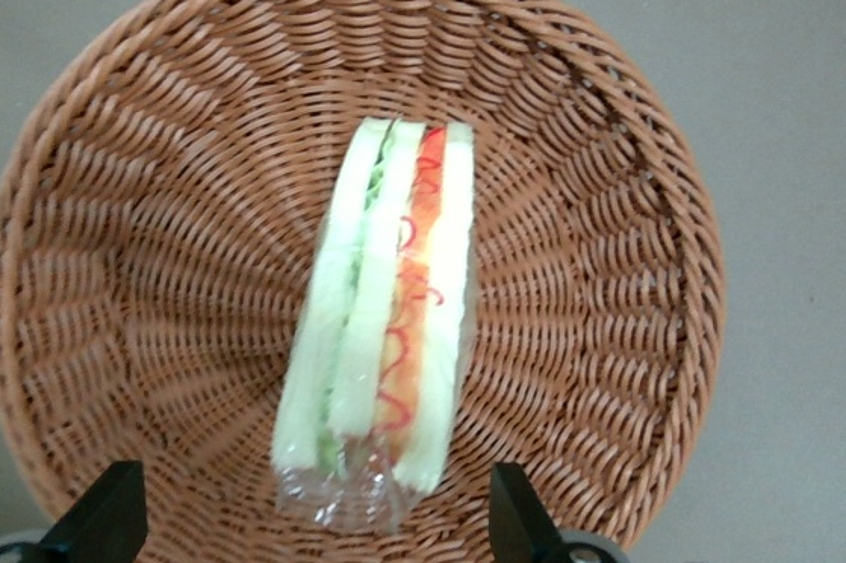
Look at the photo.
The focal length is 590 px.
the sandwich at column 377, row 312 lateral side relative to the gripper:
Right.
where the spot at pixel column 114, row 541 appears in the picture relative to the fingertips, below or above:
Below.
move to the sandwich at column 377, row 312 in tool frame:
Right 1.6 cm, up 4.0 cm, forward 2.6 cm.
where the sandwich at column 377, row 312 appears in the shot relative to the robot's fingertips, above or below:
Above.
